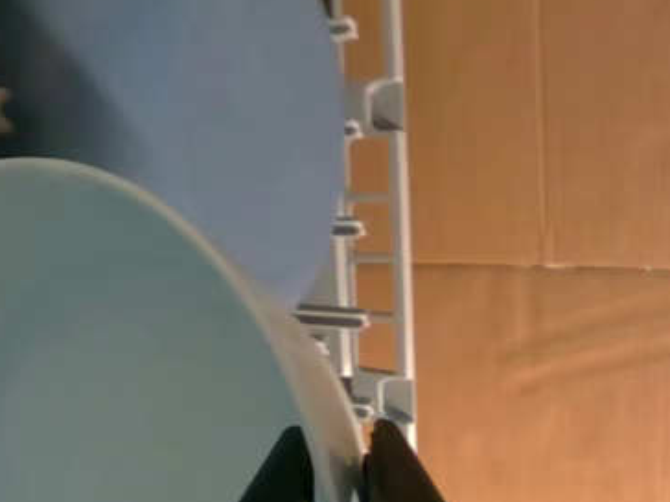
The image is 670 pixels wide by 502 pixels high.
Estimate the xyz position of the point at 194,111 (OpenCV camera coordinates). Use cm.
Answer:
(-4.3, -4.2, 18.0)

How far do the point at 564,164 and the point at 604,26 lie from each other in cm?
9.6

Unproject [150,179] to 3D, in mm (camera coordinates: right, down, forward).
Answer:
(-52, -20, 168)

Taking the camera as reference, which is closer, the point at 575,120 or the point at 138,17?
the point at 138,17

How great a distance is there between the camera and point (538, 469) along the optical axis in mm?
505

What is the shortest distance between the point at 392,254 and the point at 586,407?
0.23 m

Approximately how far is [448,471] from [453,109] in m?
0.32

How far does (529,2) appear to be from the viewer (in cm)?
42.2

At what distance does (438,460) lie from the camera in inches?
21.29

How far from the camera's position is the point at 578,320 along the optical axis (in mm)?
465

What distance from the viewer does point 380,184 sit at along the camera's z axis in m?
0.39

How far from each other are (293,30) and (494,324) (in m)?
0.34

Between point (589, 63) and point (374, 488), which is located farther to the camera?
point (589, 63)

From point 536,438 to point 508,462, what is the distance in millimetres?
35

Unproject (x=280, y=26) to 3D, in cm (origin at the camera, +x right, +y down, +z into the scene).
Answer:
(-2.0, -8.3, 21.9)

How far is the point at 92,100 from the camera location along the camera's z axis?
158 millimetres

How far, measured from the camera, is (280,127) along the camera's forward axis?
0.734 ft

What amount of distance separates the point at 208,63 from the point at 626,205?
1.147 feet

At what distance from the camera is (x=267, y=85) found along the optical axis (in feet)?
0.70

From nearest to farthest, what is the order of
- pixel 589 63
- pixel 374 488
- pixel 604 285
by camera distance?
pixel 374 488 < pixel 589 63 < pixel 604 285

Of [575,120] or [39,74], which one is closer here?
[39,74]

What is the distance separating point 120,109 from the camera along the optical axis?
16.2cm

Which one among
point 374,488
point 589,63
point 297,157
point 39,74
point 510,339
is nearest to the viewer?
point 374,488
